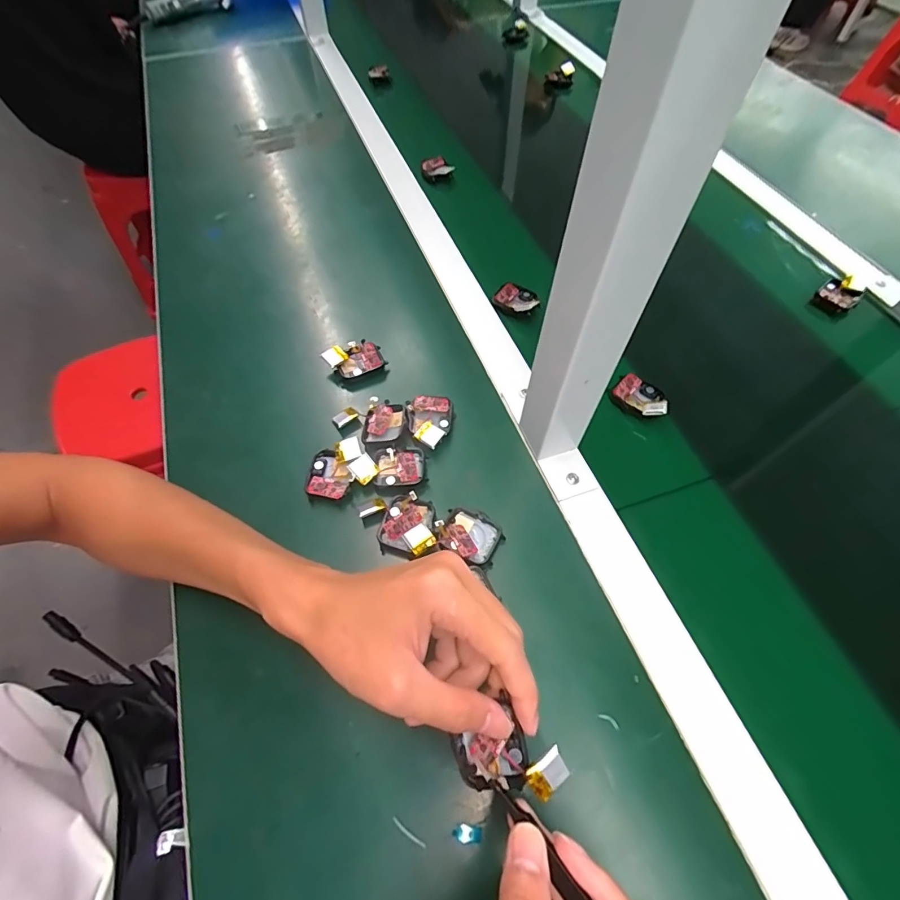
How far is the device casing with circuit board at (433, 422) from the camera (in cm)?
39.5
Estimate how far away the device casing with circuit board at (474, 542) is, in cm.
34.7
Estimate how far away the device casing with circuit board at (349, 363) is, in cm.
43.7
